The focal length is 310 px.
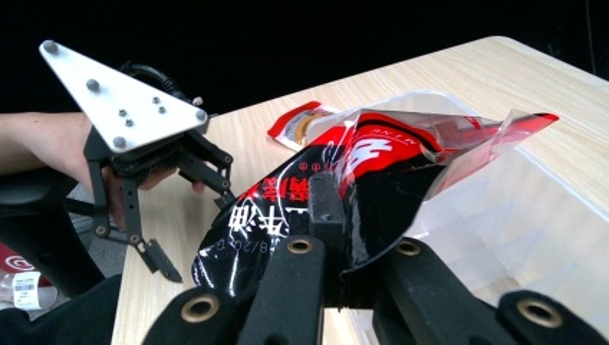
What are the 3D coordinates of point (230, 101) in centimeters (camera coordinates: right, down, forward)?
(-21.6, -20.8, 91.5)

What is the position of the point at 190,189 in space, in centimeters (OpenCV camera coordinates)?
(-13.4, 1.9, 36.8)

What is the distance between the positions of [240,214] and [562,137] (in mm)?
383

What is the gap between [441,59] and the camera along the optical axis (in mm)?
497

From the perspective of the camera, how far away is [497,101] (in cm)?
40.0

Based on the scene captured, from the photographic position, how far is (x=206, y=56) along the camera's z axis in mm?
821

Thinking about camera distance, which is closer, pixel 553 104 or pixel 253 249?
pixel 253 249

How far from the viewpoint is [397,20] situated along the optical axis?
942 millimetres

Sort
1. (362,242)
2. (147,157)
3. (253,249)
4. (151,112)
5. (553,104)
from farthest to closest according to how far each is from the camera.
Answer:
(553,104) → (147,157) → (151,112) → (253,249) → (362,242)

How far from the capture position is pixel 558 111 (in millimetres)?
368

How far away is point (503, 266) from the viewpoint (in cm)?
24.5

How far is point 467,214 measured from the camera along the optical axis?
265 mm

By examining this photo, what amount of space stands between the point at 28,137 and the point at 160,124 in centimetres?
15.1

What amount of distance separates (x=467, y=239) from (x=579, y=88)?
295 millimetres

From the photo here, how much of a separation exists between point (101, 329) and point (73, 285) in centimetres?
20.8

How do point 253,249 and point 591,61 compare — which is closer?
point 253,249

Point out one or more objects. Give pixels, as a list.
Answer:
- clear plastic bin (546,223)

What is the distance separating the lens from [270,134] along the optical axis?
412mm
